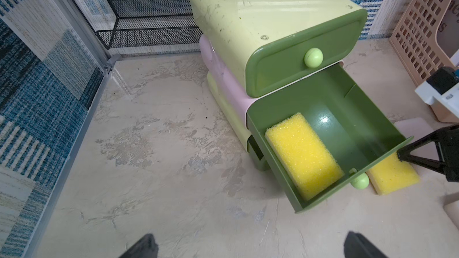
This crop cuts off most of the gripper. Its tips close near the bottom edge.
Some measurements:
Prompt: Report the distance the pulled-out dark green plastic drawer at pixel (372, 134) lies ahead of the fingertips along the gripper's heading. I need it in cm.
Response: That'd be 22.6 cm.

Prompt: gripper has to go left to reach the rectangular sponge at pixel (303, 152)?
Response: no

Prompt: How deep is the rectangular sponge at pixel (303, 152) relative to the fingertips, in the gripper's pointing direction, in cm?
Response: Around 18.3 cm forward.

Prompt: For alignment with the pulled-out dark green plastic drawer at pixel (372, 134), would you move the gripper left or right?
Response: Right, judging by the image.

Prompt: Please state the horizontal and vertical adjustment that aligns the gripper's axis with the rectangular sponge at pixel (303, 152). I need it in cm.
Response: Move the gripper 7.3 cm right and 6.4 cm down.

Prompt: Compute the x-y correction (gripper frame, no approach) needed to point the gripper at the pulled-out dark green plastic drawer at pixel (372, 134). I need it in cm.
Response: Shift 19.8 cm right and 5.7 cm down.

